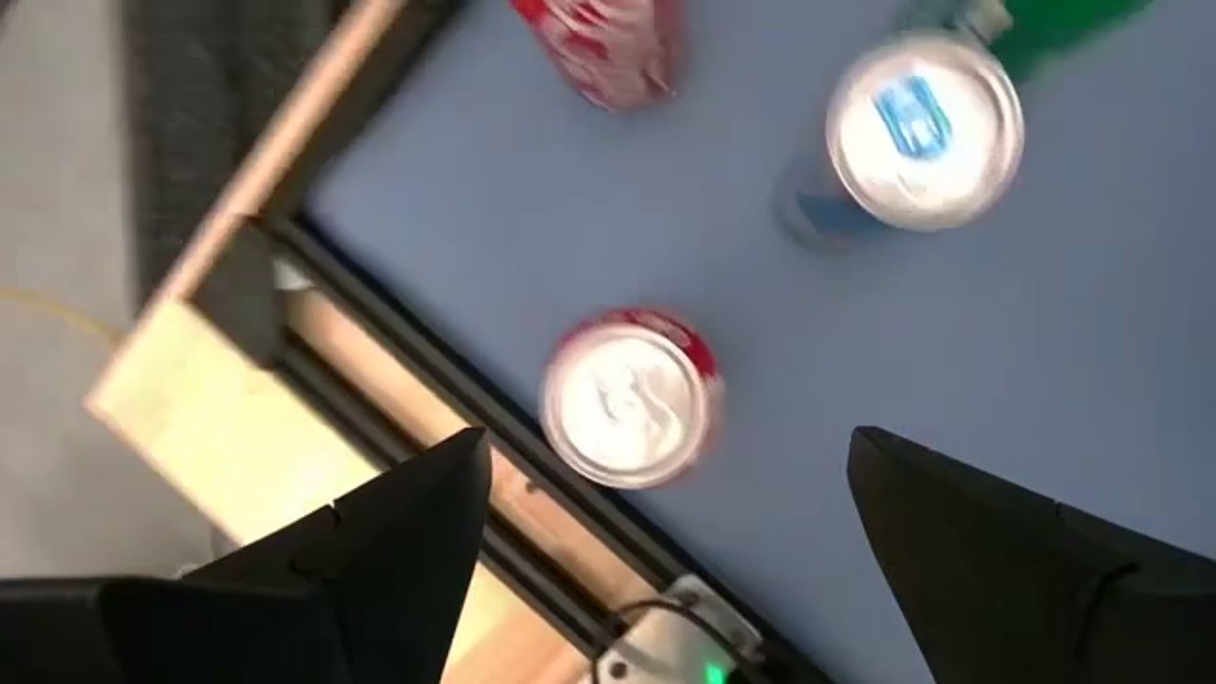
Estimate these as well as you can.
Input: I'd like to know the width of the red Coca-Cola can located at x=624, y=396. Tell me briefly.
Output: About 0.060 metres.
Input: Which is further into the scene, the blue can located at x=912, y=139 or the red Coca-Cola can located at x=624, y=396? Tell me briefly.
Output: It would be the red Coca-Cola can.
